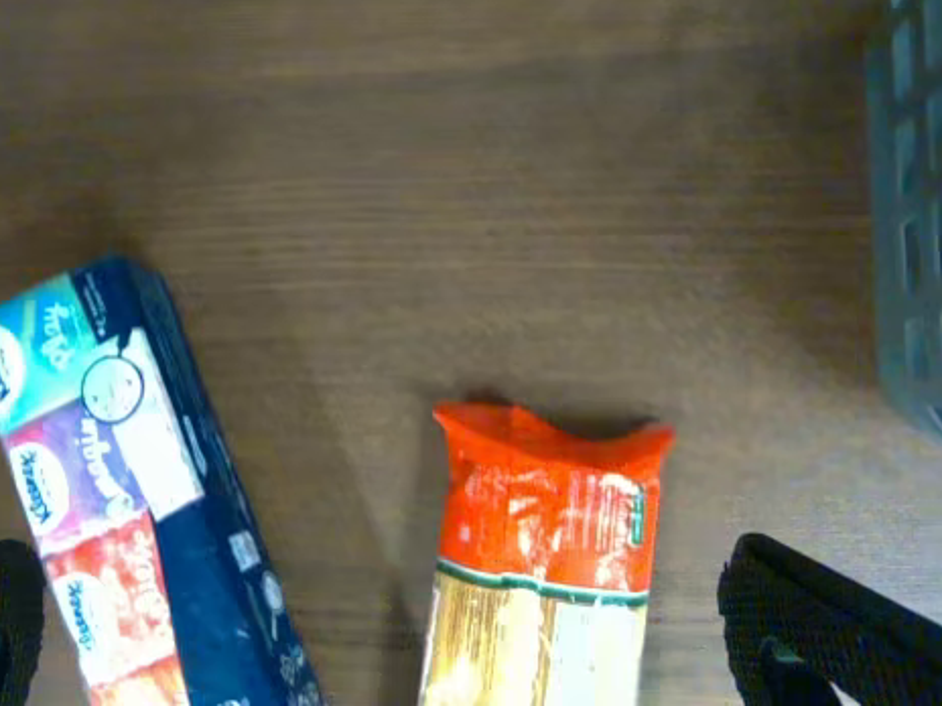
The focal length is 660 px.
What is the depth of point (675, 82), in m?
0.30
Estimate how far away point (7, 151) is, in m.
0.35
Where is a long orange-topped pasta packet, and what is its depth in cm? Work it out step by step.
Location: (555, 493)
Endpoints: (438, 553), (651, 564)
Size in pixels = √((651 − 438)² + (564 − 553)²) = 213 px
Actual size ≈ 8.3 cm
Distance from the camera = focal length × actual size / size in pixels = 660 × 8.3 / 213 = 25.7 cm
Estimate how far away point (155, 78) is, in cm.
34.4
